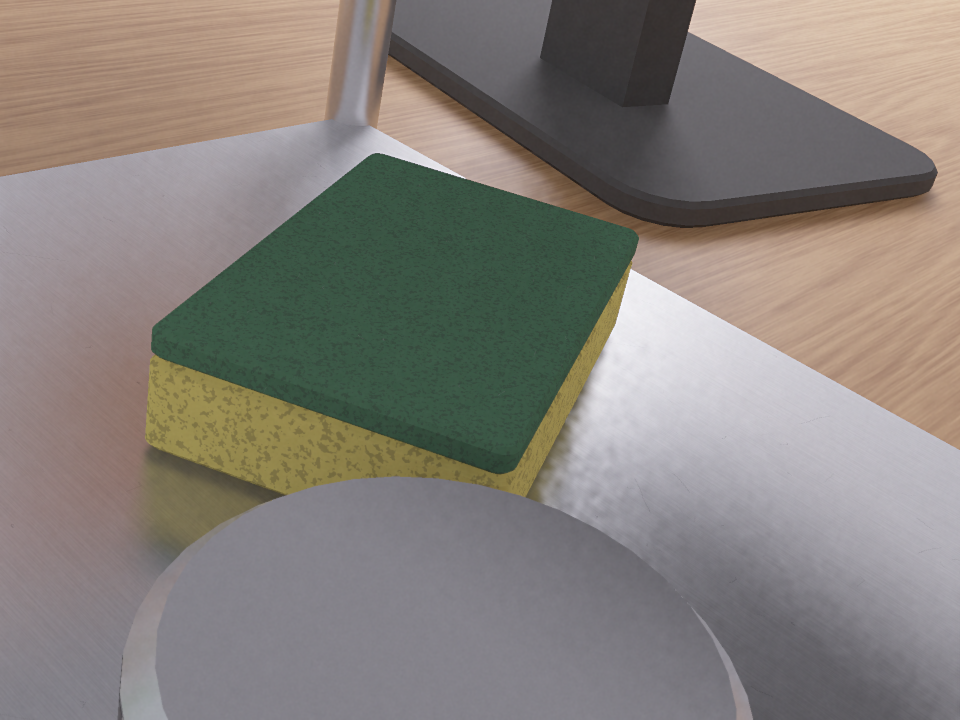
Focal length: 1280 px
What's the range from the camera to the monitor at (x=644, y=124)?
19.4 inches

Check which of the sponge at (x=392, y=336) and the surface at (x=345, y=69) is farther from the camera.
the surface at (x=345, y=69)

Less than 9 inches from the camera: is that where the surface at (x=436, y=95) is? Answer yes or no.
no

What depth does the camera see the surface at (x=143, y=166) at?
14.4 inches

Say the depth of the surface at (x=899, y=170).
19.7 inches

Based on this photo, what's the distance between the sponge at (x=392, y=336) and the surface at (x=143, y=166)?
5.7 inches

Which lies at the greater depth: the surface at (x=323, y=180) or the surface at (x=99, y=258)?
the surface at (x=323, y=180)

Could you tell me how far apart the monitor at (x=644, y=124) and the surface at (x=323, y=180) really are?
6.3 inches

